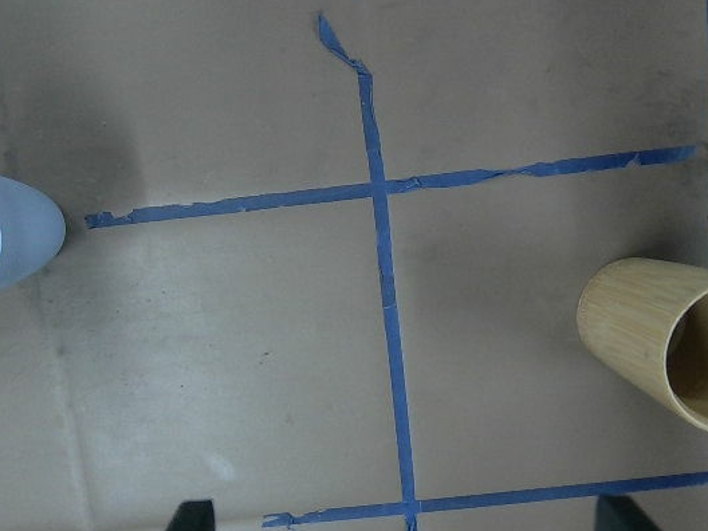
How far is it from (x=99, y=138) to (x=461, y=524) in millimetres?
387

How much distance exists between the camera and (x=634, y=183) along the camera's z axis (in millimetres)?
431

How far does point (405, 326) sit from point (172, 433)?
0.192 m

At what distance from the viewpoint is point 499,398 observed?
17.78 inches

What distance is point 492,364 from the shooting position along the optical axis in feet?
1.472

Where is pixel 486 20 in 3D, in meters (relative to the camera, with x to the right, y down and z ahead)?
(0.089, -0.165, 0.422)

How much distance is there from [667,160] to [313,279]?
261 millimetres

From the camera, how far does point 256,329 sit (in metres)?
0.450

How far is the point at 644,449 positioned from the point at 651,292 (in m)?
0.161

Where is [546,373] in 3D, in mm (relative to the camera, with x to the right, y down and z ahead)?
(140, 79, 448)

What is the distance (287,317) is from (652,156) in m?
0.280

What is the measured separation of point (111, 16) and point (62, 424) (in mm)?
296

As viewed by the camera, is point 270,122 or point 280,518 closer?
point 270,122

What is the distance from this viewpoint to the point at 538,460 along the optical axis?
45.6 cm

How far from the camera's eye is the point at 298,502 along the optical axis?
1.526ft

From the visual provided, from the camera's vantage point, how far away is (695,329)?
418 mm

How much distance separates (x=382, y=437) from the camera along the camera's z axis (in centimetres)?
45.7

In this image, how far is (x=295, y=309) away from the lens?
44.8 centimetres

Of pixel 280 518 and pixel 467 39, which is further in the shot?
pixel 280 518

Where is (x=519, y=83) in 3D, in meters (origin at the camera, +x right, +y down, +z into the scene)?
(0.113, -0.124, 0.426)

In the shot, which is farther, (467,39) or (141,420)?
(141,420)
